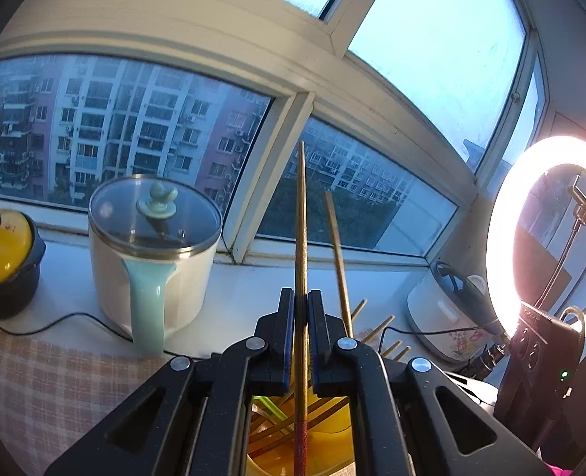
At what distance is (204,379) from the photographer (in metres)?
0.066

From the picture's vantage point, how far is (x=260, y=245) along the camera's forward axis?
51.8 centimetres

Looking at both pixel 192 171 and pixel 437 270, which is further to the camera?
pixel 437 270

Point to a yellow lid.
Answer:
(8, 262)

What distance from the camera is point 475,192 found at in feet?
2.411

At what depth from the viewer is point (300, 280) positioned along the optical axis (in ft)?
0.423

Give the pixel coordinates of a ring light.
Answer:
(547, 239)

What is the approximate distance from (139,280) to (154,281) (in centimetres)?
1.4

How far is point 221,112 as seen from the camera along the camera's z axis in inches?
13.59

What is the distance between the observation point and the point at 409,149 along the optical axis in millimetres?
465

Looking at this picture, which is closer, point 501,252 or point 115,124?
point 501,252

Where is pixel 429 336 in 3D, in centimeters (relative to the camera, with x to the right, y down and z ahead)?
(30.3, 22.2, 44.2)

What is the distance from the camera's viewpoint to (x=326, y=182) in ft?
1.690

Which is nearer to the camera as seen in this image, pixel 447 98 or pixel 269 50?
pixel 269 50

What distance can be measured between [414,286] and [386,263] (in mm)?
130

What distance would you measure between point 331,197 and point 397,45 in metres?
0.398

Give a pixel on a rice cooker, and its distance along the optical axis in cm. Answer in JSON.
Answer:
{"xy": [446, 320], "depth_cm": 40.8}

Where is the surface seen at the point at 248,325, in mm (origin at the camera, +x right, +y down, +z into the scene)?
(-69, 136, 356)

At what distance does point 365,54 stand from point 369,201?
14.65 inches

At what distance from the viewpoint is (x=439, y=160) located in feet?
1.733

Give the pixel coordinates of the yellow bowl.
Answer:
[329,454]
